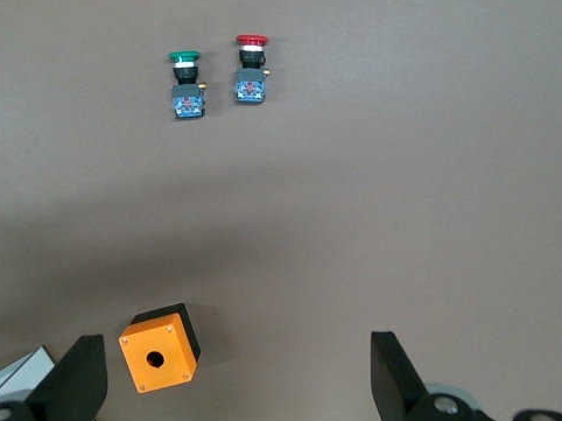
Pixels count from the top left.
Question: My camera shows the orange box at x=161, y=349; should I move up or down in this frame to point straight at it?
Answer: down

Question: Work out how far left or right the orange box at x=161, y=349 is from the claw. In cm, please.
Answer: left 11.7 centimeters

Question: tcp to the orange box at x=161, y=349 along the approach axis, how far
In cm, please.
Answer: 36.7 centimeters

